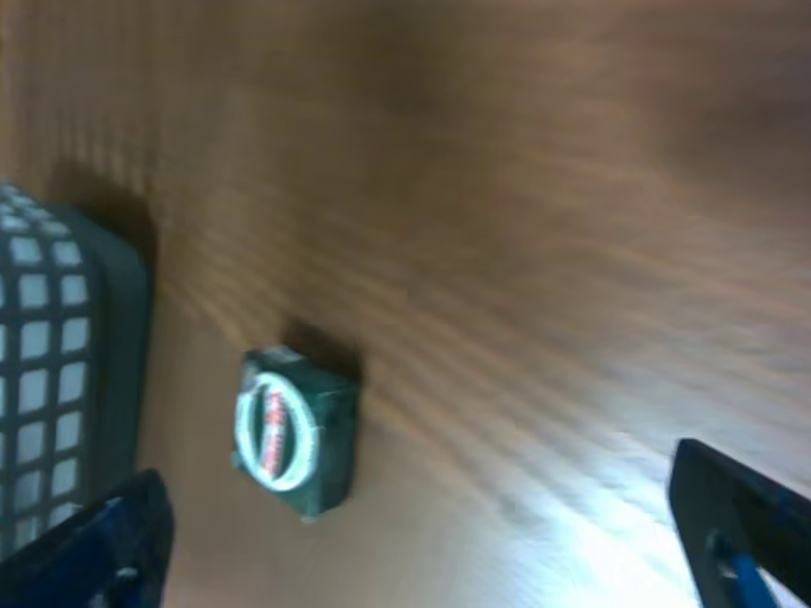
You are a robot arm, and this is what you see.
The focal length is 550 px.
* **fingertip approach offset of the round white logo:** 5.4 inches
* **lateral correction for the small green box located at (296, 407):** Left
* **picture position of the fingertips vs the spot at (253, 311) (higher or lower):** Lower
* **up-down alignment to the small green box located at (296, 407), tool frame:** 3.0 inches down
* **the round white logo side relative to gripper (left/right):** Left
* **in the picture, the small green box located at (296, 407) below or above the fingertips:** Above
